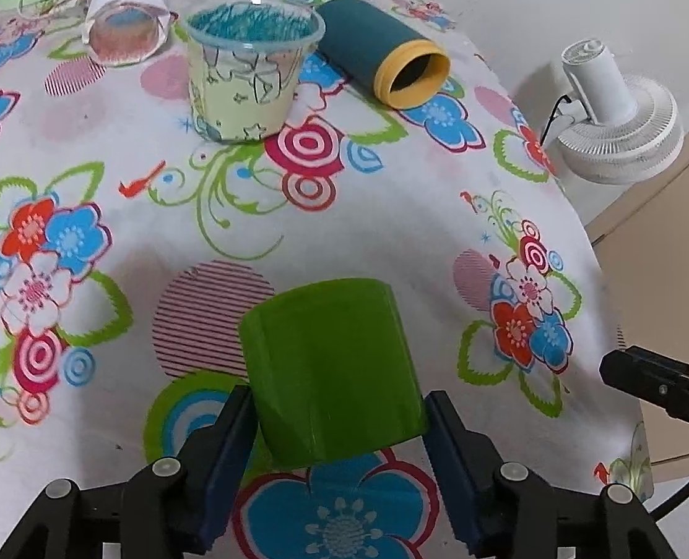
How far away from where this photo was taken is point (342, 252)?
0.632ft

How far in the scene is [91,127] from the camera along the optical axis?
18.6 centimetres

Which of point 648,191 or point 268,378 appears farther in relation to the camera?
point 648,191

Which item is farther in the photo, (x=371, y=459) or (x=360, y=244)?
(x=360, y=244)

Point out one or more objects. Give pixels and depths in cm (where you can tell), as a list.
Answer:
- clear printed cup [248,72]
- flowered tablecloth [84,174]: 17.0 cm
- white cup [127,13]: 18.7 cm
- green cup [329,370]: 9.5 cm

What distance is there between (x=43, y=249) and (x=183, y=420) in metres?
0.11

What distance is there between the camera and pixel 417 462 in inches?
5.99

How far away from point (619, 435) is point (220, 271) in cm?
26.8

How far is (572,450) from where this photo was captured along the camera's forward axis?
177 mm

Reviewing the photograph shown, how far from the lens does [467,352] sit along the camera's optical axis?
0.613ft

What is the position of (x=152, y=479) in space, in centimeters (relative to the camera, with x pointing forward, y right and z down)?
(6.6, -4.1, 4.3)

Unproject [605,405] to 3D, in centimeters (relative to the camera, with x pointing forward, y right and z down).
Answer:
(20.0, 17.4, 8.1)

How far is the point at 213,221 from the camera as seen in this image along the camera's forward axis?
0.18 metres

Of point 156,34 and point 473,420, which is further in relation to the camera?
point 156,34

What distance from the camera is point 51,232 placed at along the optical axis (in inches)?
5.91

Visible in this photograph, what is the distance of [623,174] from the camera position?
52.9cm

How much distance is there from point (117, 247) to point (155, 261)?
22 mm

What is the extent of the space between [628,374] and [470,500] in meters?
0.14
